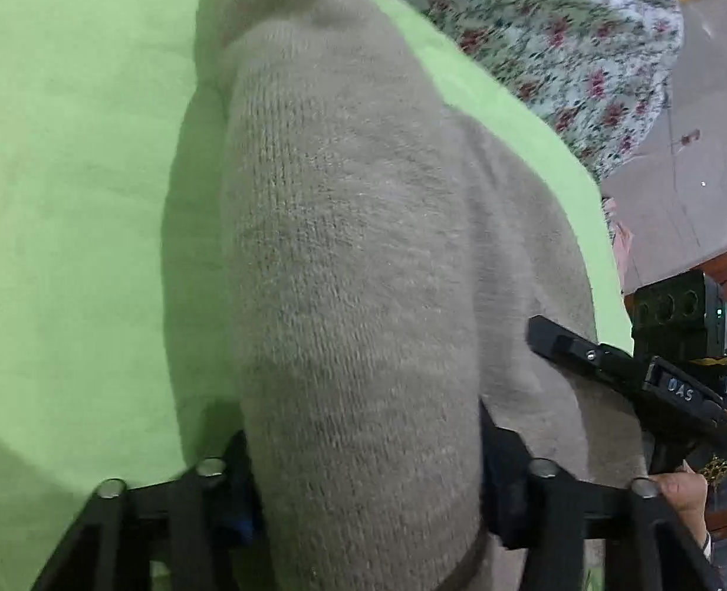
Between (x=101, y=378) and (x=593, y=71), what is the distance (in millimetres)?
715

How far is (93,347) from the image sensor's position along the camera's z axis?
80mm

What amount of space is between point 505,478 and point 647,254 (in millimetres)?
2198

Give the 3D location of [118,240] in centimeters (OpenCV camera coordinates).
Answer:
(-7.3, -1.7, 9.1)

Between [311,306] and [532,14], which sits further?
[532,14]

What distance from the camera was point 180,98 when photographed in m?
0.11

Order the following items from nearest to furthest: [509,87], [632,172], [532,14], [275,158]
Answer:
[275,158] → [532,14] → [509,87] → [632,172]

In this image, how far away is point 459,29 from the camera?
1.108 ft

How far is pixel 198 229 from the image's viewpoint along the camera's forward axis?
112mm

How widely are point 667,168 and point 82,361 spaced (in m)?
1.99

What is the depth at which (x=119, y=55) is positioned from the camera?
9.7 centimetres

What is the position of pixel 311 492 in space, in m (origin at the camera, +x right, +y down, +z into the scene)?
(-0.011, 0.041, 0.068)

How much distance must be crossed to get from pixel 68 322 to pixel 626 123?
925 mm

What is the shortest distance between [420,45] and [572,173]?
0.41 m

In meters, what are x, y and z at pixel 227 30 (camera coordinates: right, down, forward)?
(-0.063, -0.120, 0.125)

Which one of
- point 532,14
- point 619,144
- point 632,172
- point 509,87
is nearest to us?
point 532,14

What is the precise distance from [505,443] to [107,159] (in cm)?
14.7

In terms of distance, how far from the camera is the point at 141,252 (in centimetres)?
9.5

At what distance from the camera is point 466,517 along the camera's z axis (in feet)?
0.24

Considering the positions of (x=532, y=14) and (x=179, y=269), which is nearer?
(x=179, y=269)

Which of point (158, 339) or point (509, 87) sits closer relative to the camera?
point (158, 339)

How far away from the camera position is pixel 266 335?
0.08 meters

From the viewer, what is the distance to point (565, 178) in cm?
48.7
